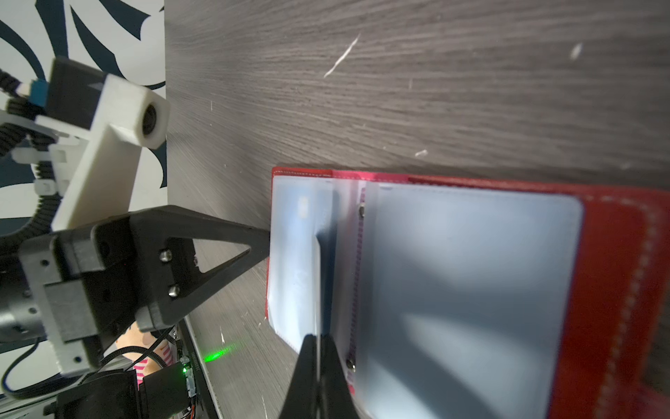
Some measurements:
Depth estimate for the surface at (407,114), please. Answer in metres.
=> 0.088 metres
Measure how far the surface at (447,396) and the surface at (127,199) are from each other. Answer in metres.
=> 0.196 metres
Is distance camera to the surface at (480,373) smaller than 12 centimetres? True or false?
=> true
